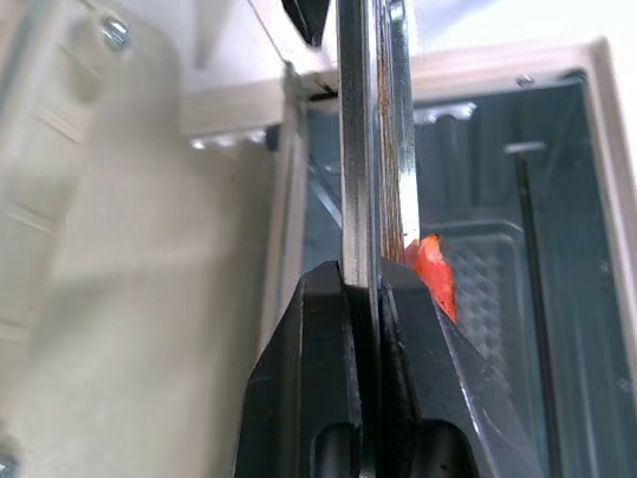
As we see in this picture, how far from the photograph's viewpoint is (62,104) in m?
0.18

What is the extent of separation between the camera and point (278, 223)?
250 mm

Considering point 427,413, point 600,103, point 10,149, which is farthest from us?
point 600,103

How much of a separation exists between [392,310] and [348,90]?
4.0 centimetres

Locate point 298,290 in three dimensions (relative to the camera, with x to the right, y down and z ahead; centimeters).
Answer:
(-0.3, 0.8, 7.6)

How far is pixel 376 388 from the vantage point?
69 millimetres

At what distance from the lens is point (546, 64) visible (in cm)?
23.8

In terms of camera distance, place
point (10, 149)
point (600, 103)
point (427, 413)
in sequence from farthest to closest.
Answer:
point (600, 103), point (10, 149), point (427, 413)

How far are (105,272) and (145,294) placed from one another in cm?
2.9

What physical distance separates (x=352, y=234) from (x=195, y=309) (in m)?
0.20

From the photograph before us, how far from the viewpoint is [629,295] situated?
190 mm

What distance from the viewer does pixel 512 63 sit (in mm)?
242

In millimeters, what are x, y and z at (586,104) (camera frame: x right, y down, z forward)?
(137, -68, 233)

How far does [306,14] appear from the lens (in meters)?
0.18

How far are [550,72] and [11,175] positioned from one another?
248mm

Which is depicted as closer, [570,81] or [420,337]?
[420,337]

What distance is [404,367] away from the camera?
0.201ft

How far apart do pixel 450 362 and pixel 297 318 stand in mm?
22

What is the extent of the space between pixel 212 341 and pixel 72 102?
0.14 meters

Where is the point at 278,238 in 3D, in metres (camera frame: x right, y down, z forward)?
(-0.021, 0.000, 0.247)

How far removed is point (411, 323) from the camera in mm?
66

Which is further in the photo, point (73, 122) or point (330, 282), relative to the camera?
point (73, 122)

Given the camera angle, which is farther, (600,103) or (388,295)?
(600,103)
